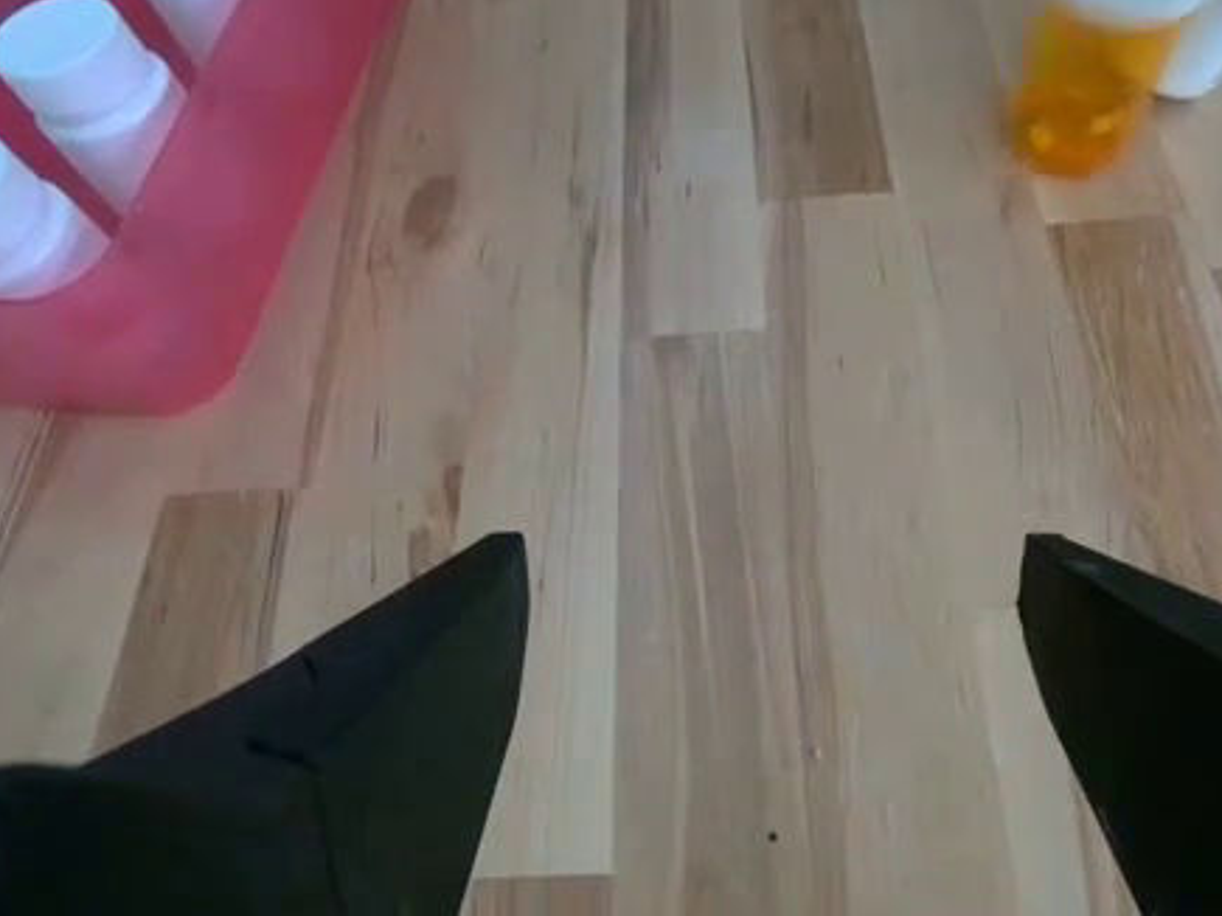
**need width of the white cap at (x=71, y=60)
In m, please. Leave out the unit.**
0.035

